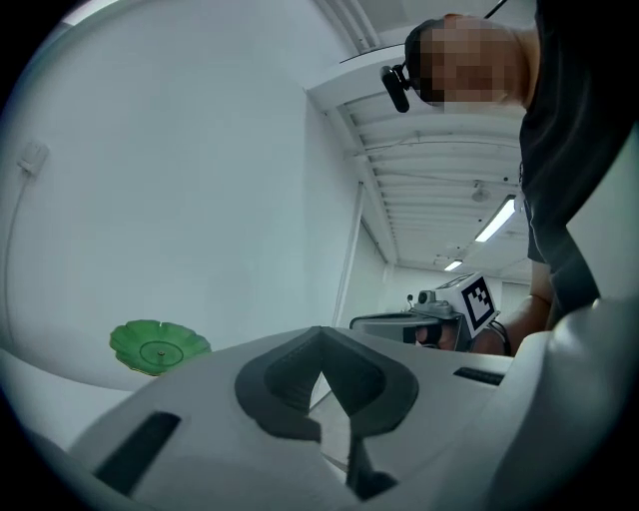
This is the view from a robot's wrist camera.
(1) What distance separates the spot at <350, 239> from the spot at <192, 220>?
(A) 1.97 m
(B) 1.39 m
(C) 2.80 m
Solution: B
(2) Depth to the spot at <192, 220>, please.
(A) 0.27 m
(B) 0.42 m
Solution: B
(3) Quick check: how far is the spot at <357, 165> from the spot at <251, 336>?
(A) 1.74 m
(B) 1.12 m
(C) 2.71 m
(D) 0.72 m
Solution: A
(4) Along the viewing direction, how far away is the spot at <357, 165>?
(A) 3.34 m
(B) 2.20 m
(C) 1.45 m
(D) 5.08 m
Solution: C
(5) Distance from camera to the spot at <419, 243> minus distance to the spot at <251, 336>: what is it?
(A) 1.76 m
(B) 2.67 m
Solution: B
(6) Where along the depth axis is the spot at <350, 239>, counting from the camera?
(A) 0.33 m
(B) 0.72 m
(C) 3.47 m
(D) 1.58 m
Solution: D
